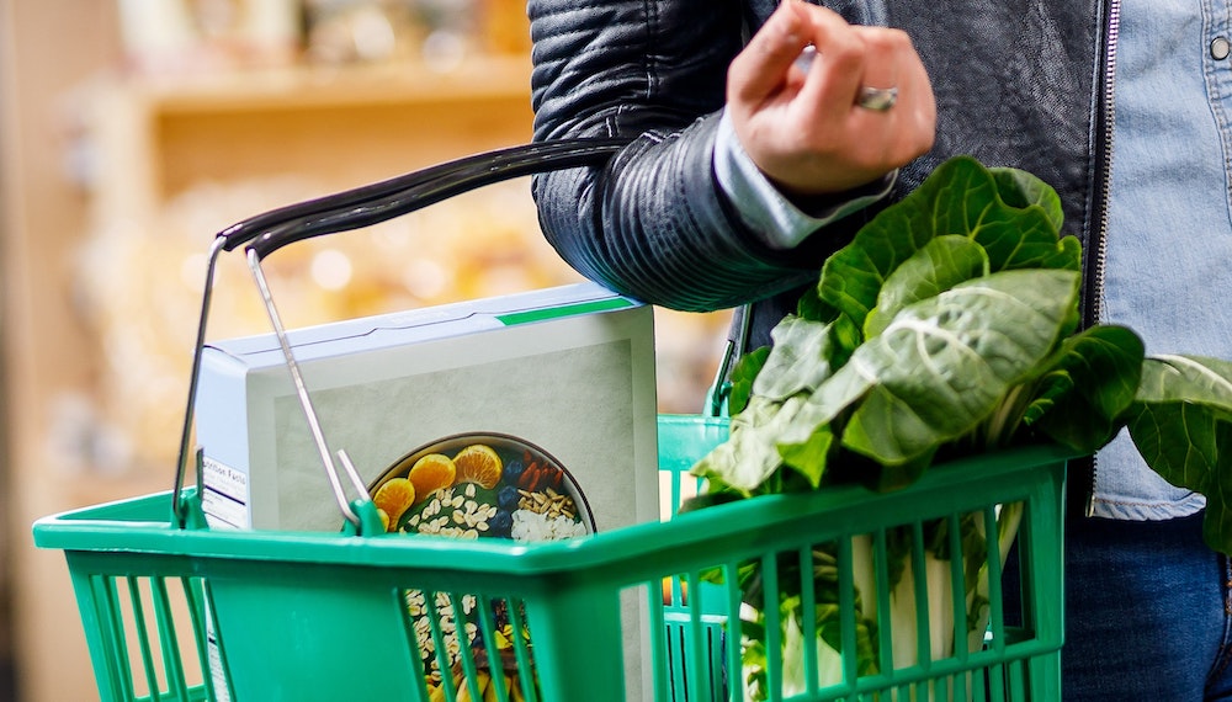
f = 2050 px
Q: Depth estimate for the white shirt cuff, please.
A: 91.5cm.
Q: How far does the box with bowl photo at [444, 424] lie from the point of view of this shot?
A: 103.3cm.
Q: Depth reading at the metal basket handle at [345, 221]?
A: 94.7cm.
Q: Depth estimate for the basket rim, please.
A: 82.6cm.
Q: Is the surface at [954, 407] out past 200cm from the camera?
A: No.
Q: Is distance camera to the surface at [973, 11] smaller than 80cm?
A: No.
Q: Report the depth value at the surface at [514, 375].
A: 105.3cm.
